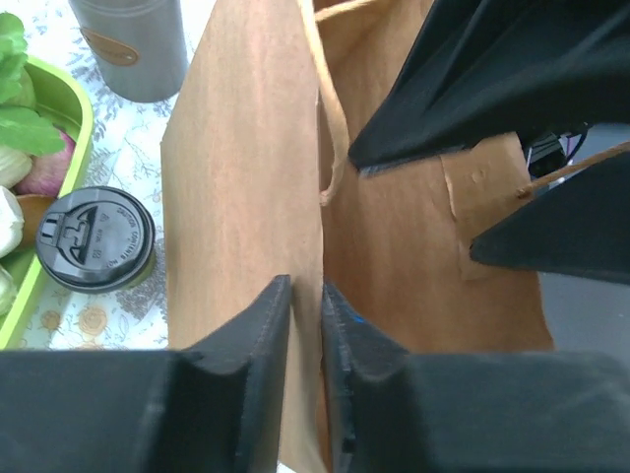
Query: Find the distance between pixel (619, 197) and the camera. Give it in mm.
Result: Roughly 152 millimeters.
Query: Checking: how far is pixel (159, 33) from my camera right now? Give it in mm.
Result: Roughly 379 millimeters from the viewpoint.
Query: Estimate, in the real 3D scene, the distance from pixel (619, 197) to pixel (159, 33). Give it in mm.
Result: My estimate is 399 millimeters.
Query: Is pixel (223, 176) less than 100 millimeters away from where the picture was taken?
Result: no
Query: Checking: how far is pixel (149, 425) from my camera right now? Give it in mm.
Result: Roughly 30 millimeters from the viewpoint.
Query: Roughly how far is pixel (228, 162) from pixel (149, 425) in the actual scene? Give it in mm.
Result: 183 millimeters
